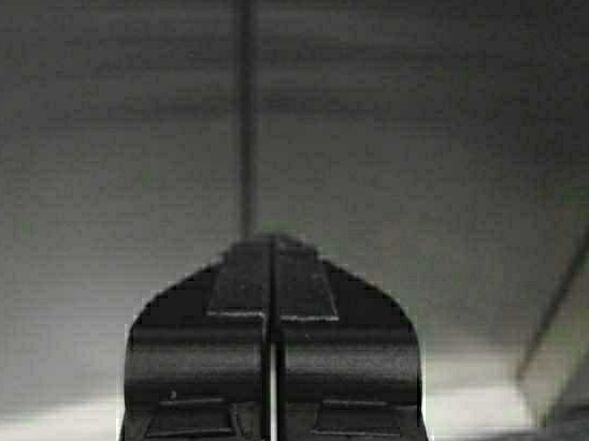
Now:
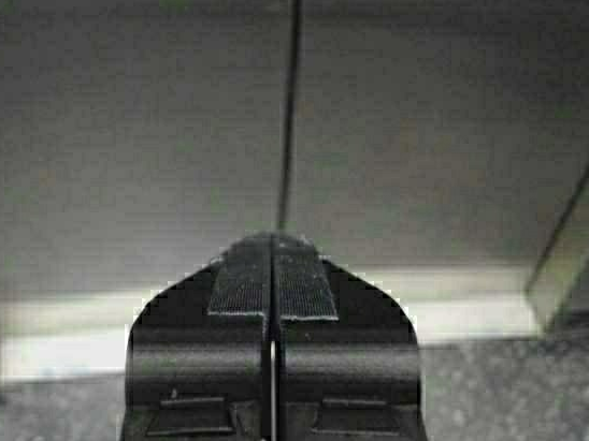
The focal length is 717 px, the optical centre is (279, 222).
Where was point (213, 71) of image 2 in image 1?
[162, 170]
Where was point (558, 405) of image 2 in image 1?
out of view
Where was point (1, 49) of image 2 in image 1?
out of view
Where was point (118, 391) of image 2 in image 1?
out of view
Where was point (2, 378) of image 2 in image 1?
out of view
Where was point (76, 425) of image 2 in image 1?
out of view
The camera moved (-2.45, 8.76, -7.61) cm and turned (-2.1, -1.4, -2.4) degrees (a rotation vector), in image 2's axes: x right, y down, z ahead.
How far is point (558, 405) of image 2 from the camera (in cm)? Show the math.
Match in image 1: out of view, so can't triangulate
Depth ≈ 122.6 cm
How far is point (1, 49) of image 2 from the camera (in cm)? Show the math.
Match in image 1: out of view, so can't triangulate
Depth ≈ 76.1 cm
